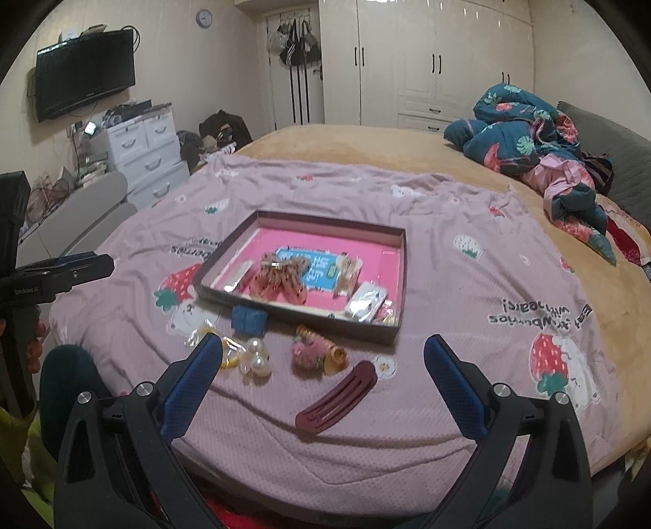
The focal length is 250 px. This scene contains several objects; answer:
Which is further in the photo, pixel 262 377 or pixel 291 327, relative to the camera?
pixel 291 327

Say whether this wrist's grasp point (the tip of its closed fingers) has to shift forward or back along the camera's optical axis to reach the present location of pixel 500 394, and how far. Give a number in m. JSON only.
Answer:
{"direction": "back", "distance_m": 0.070}

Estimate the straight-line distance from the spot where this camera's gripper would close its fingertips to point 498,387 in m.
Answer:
0.089

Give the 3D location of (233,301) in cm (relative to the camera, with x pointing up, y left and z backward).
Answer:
(-4.7, 12.3, -32.8)

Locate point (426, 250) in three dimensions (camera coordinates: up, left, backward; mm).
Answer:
(32, -188, -426)

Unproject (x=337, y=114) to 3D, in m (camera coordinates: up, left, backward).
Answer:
(1.672, -0.158, -2.360)

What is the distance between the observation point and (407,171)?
80.1cm

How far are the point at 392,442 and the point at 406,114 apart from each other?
2.783 meters

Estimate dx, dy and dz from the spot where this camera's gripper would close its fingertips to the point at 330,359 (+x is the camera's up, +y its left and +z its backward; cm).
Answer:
(-6.9, -0.7, -14.2)

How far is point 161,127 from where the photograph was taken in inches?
46.10

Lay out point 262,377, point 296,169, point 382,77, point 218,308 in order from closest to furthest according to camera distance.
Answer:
point 262,377
point 218,308
point 296,169
point 382,77

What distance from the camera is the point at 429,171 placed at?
2.656ft

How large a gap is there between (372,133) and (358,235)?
3.808 ft

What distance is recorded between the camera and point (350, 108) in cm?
228.4

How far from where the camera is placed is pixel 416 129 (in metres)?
2.243

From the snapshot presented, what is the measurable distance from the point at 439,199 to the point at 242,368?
59.4 centimetres

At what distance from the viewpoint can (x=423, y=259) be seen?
0.409 m

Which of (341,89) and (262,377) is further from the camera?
(341,89)

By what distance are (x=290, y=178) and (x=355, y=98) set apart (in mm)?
2209

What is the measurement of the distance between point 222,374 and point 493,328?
37.0cm

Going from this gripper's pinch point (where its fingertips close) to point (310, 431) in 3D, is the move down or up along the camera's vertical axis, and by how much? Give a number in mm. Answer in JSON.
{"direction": "down", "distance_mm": 123}

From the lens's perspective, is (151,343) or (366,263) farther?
(366,263)

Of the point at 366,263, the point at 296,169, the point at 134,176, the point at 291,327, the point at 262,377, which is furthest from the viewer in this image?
the point at 134,176

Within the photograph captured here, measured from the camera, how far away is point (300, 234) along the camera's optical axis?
491 millimetres

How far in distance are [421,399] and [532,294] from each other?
0.285 m

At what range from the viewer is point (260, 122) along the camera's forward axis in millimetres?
2949

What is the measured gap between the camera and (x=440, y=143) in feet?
4.150
